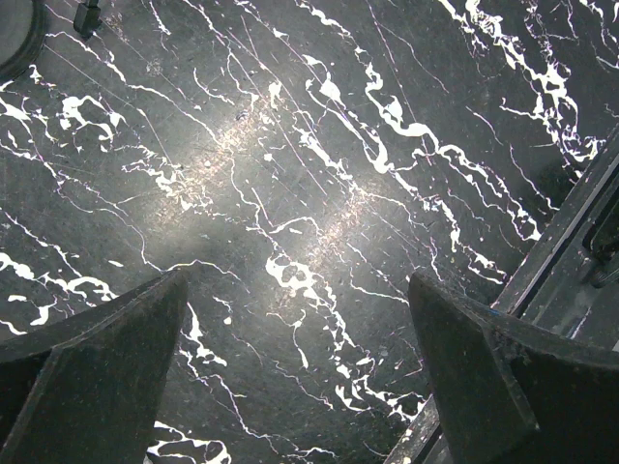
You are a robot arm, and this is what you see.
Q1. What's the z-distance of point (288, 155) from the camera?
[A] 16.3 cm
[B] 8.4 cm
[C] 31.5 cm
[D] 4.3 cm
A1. [C]

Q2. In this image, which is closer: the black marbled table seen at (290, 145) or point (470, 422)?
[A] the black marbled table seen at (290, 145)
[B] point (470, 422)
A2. [B]

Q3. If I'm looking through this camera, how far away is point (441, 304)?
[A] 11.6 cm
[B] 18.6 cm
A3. [A]

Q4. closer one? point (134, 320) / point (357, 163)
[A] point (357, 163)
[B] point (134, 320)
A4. [B]

